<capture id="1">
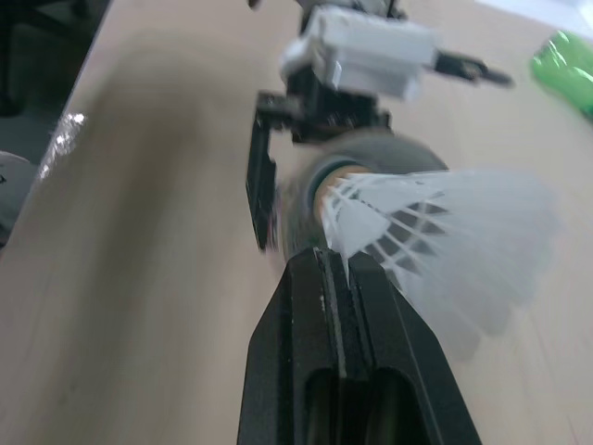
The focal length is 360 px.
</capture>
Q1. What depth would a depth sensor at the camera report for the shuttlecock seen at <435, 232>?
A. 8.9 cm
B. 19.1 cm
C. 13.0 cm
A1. C. 13.0 cm

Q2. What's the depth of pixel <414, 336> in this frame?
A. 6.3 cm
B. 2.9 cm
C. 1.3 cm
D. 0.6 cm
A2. A. 6.3 cm

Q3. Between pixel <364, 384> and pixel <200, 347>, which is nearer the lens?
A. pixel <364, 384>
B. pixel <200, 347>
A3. A. pixel <364, 384>

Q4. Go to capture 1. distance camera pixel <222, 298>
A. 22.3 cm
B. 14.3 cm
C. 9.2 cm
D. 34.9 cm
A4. A. 22.3 cm

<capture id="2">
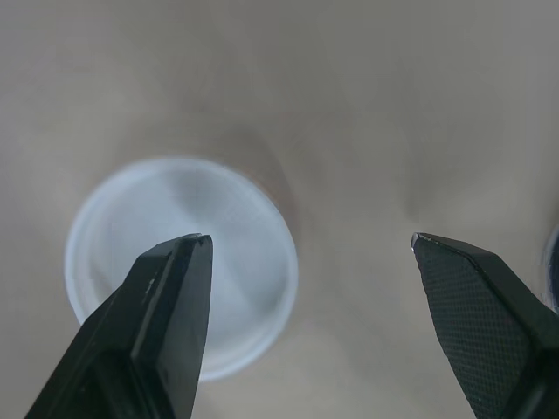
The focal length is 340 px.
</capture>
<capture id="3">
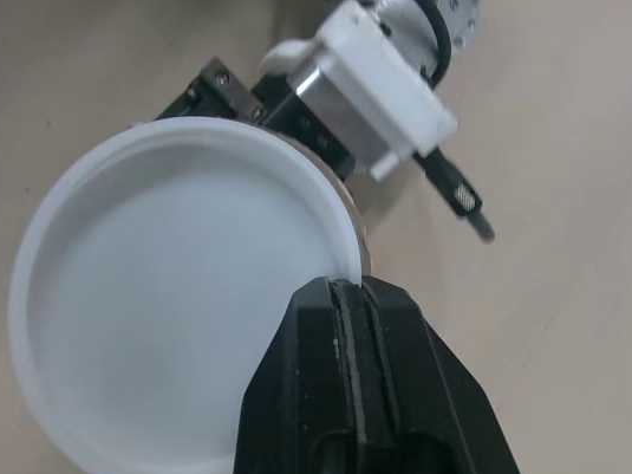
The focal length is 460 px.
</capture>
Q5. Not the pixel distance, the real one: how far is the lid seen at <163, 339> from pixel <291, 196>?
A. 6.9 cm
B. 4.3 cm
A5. B. 4.3 cm

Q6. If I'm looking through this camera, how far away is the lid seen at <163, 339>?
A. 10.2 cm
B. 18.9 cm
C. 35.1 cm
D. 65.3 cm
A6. A. 10.2 cm

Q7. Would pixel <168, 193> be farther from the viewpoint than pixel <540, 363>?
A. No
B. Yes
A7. A. No

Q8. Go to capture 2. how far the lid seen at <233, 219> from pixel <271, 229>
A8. 1.2 cm

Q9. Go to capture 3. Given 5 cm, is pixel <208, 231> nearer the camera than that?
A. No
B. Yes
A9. A. No

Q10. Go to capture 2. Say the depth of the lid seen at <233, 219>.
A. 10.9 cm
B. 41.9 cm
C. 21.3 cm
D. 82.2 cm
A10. A. 10.9 cm

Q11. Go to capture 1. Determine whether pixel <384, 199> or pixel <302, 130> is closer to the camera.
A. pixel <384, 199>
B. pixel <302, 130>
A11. A. pixel <384, 199>

